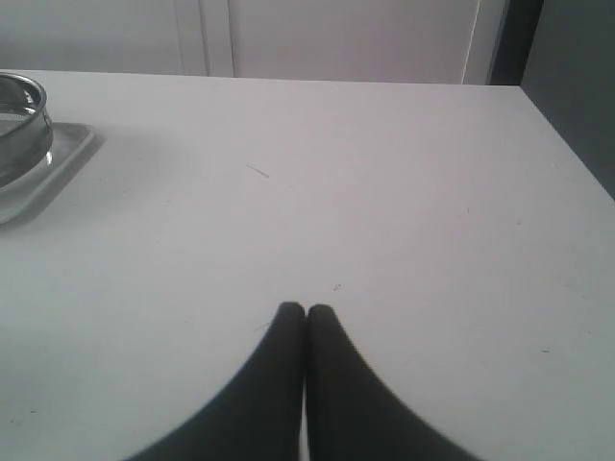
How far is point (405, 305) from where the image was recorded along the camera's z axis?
0.36 metres

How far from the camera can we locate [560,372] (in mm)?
315

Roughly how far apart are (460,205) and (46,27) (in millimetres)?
1070

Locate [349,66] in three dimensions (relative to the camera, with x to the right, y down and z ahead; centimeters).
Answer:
(10.4, -35.0, 114.4)

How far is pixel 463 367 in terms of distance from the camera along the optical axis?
1.039 feet

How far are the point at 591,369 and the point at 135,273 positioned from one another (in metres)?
0.34

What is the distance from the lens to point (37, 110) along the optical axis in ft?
1.58

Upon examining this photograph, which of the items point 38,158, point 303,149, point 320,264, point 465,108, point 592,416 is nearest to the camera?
point 592,416

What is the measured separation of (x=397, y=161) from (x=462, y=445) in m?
0.33

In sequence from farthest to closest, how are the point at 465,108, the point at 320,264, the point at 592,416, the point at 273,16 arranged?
the point at 273,16 > the point at 465,108 > the point at 320,264 > the point at 592,416

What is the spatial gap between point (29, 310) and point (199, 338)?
132mm

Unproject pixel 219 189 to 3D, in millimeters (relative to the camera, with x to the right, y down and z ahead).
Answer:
(-90, -23, 491)

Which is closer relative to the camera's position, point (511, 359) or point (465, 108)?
point (511, 359)

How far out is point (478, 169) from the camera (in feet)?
1.74

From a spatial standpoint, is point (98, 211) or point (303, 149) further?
point (303, 149)

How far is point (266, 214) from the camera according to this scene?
1.496 feet

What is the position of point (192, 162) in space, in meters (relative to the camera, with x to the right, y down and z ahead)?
(-0.128, -0.055, 0.535)

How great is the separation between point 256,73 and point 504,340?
991mm

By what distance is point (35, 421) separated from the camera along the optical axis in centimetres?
28.1

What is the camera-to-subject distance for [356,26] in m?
1.09

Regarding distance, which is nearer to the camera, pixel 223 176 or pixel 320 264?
pixel 320 264

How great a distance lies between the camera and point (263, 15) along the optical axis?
1.10 metres

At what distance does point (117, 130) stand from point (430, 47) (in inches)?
30.30
